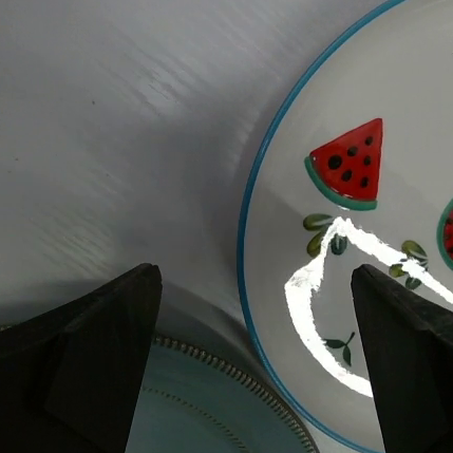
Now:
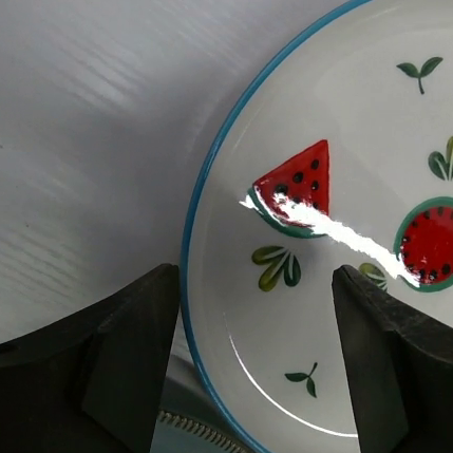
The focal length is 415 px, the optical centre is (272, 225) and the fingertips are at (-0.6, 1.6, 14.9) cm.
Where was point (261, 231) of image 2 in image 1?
[314, 199]
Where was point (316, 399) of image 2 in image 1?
[350, 367]
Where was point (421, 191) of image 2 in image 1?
out of view
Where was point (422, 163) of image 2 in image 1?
out of view
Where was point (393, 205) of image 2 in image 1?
[440, 187]
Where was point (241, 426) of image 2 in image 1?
[285, 387]
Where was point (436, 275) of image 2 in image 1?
out of view
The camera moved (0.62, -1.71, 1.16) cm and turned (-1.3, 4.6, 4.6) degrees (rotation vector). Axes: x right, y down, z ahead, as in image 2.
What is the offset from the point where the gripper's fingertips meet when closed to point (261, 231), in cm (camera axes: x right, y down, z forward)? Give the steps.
In image 1: (314, 199)
Lens distortion: small
Without the rotation = (314, 199) rotated by (1.3, -4.6, -4.6) degrees = (278, 188)
Parallax in y = 188 - 231 = -43 px
Pixels from centre = 188 - 225 = -37 px
Depth = (focal length * move down - pixels from centre * move ahead) / parallax = (415 * (-1.71) - (-37) * 1.16) / (-43) = (-709.65 - (-42.92)) / (-43) = -666.73 / (-43) = 15.5 cm
Right of the camera = (x - centre x) * depth / focal length = (261 - 272) * 15.5 / 415 = -0.4 cm
Down from the camera = (y - centre y) * depth / focal length = (231 - 225) * 15.5 / 415 = 0.2 cm
From the fingertips = (right, down, depth) - fingertips = (-0.4, 0.2, 15.5) - (-0.6, 1.6, 14.9) = (0.2, -1.4, 0.6) cm
Between the fingers? maybe
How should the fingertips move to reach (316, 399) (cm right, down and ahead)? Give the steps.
In image 1: (350, 367)
Lens distortion: small
Without the rotation = (350, 367) rotated by (1.3, -4.6, -4.6) degrees = (326, 350)
Parallax in y = 350 - 399 = -49 px
Pixels from centre = 350 - 225 = 125 px
Depth = (focal length * move down - pixels from centre * move ahead) / parallax = (415 * (-1.71) - 125 * 1.16) / (-49) = (-709.65 - 145) / (-49) = -854.65 / (-49) = 17.4 cm
Right of the camera = (x - centre x) * depth / focal length = (316 - 272) * 17.4 / 415 = 1.8 cm
Down from the camera = (y - centre y) * depth / focal length = (399 - 225) * 17.4 / 415 = 7.3 cm
From the fingertips = (right, down, depth) - fingertips = (1.8, 7.3, 17.4) - (-0.6, 1.6, 14.9) = (2.4, 5.7, 2.5) cm
Between the fingers? no
